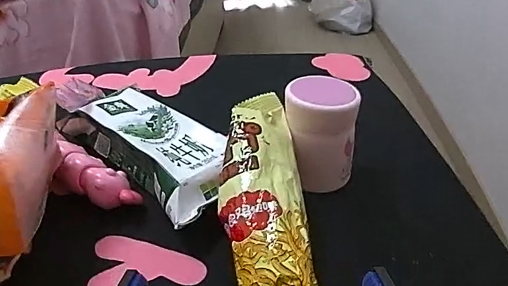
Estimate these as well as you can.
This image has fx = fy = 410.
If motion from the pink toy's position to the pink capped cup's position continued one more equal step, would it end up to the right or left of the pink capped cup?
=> right
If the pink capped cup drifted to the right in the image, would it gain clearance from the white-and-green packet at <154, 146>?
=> yes
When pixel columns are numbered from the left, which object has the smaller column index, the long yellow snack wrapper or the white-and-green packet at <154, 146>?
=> the white-and-green packet
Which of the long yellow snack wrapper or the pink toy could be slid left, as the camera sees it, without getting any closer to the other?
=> the pink toy
